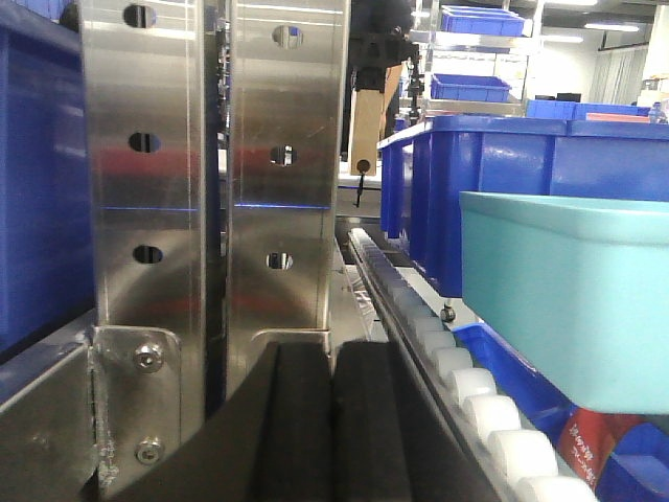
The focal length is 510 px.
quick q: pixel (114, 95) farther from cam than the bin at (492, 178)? No
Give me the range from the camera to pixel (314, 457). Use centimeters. 7.9 cm
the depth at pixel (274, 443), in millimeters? 82 mm
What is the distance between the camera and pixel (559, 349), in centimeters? 28.9 cm
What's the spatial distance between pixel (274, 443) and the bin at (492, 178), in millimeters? 439 mm
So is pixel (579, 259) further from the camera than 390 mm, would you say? No
